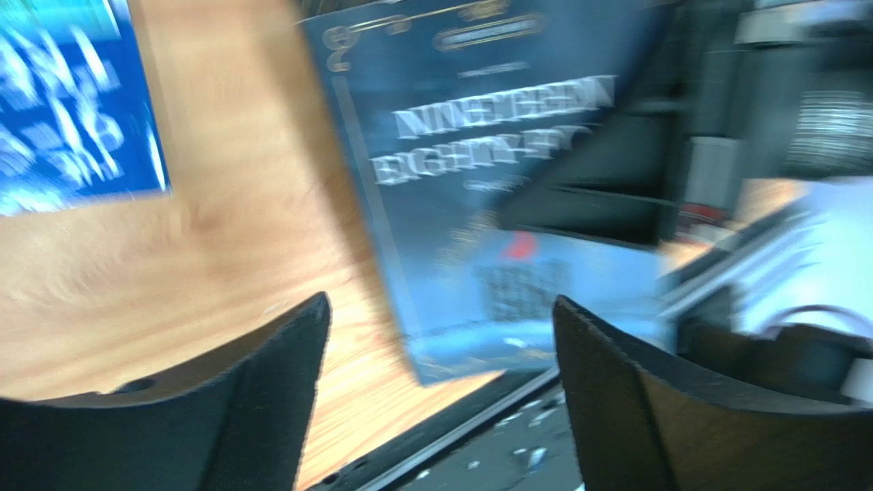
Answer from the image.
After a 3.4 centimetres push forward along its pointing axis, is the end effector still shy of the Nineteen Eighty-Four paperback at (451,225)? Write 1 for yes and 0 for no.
1
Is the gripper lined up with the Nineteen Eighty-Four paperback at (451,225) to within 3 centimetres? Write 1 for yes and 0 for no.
0
